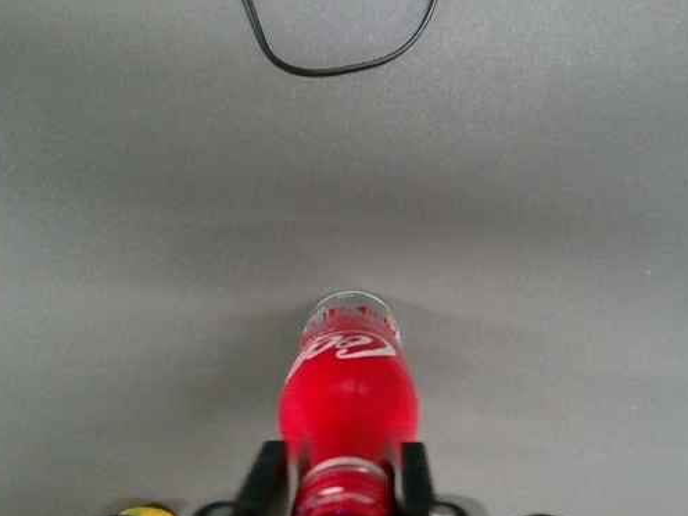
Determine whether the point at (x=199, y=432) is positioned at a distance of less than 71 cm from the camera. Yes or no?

Yes.

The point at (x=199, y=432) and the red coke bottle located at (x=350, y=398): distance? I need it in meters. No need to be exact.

0.18

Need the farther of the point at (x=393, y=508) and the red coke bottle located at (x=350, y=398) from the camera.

red coke bottle located at (x=350, y=398)

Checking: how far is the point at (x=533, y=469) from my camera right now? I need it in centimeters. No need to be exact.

31

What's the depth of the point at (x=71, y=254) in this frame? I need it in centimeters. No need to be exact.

29

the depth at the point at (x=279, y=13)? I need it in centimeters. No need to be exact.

27

